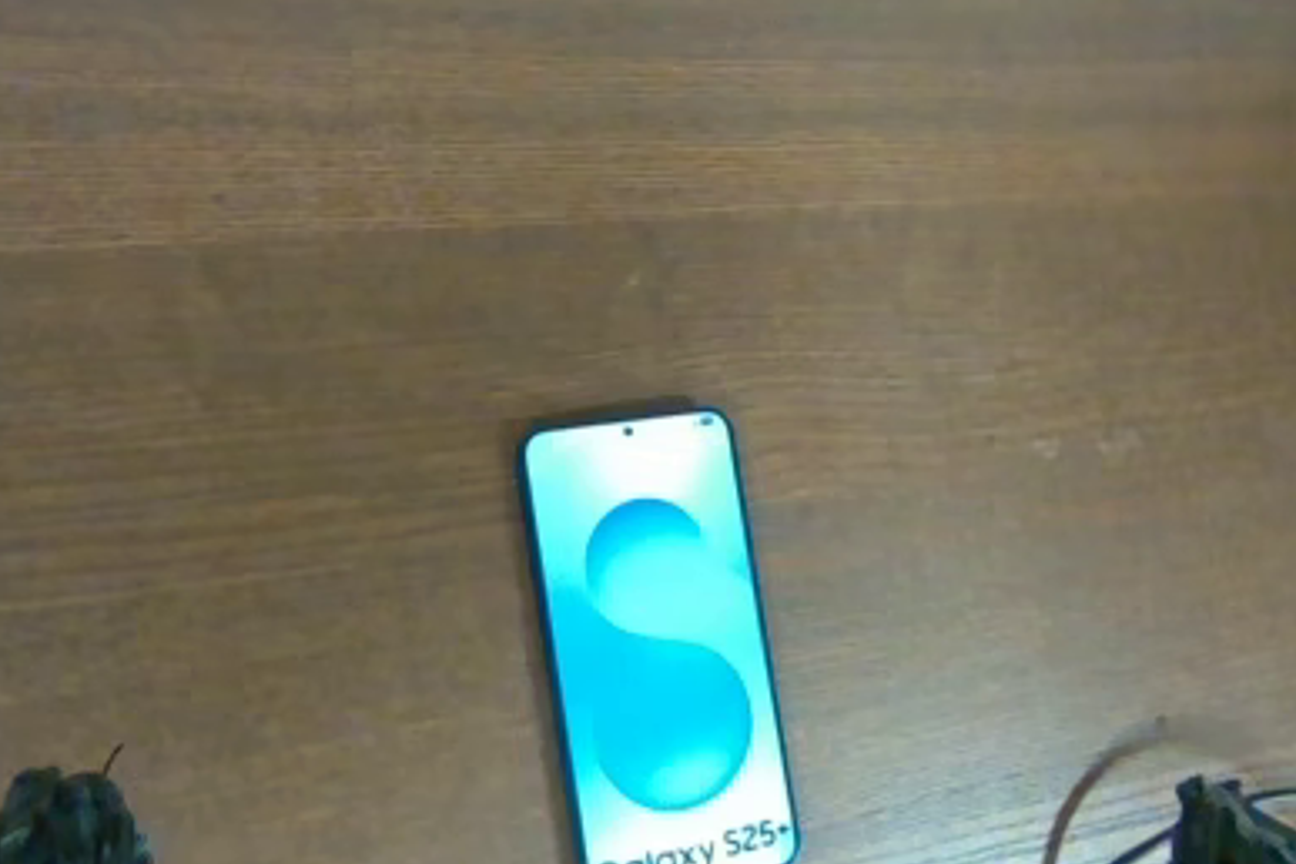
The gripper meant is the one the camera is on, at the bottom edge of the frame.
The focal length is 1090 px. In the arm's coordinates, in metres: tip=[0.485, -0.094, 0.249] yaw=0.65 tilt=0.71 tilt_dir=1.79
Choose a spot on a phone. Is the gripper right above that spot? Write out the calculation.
Phone: at (678, 765)
Spot straight below the gripper: (381, 707)
Error right in the picture ≈ 0.095 m
Error up in the picture ≈ -0.018 m
Picture right, in the arm's axes = (cos(yaw), sin(yaw)) = (cos(0.65), sin(0.65)) = (0.796, 0.605)
Picture up, in the arm's axes = (-sin(yaw), cos(yaw)) = (-0.605, 0.796)
Move = error right × picture right + error up × picture up = 0.095 × (0.796, 0.605) + (-0.018) × (-0.605, 0.796) = (0.087, 0.043) m
Goal = tip + move = (0.485, -0.094) + (0.087, 0.043) = (0.572, -0.051) m
Length of the move = √(0.087² + 0.043²) = 0.097 m
Lined up (within 0.02 m)? 0.097 ≥ 0.02, so no
